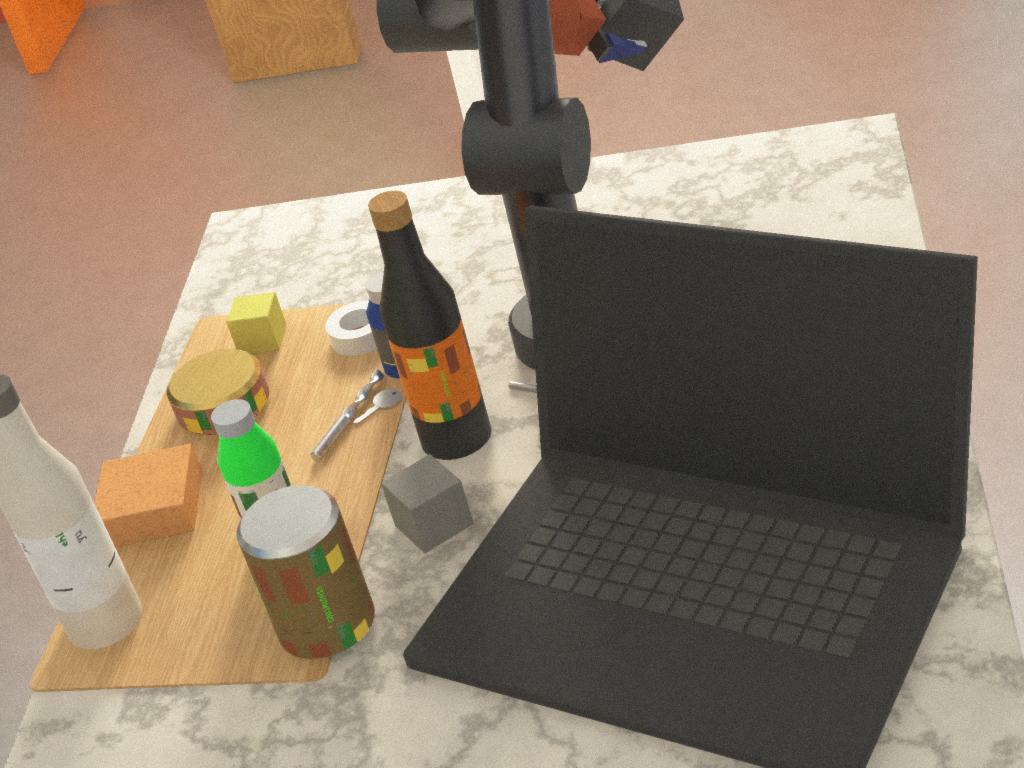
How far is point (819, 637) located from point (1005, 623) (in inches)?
4.84

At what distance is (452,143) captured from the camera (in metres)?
3.701

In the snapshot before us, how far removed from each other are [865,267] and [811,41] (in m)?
2.716

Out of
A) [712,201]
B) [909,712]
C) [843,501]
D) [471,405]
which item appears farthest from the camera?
[712,201]

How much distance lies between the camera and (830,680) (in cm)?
110.2

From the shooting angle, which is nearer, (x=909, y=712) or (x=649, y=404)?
(x=909, y=712)

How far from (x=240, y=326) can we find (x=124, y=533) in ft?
0.824

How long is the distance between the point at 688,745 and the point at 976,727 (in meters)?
0.181

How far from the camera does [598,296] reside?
49.41 inches

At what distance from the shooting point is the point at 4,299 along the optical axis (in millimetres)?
3567

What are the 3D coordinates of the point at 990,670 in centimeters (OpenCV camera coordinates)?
(31.0, 18.5, 109.7)

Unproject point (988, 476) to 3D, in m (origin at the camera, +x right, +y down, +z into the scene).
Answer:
(0.716, 0.139, 2.548)

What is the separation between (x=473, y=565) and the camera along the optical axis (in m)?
1.258

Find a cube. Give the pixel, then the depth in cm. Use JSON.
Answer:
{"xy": [257, 323], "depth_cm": 153.3}

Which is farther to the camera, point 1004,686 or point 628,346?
point 628,346

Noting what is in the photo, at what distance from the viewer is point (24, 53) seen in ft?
14.504

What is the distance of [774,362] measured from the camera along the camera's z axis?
120.0 centimetres

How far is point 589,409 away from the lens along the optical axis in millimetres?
1299
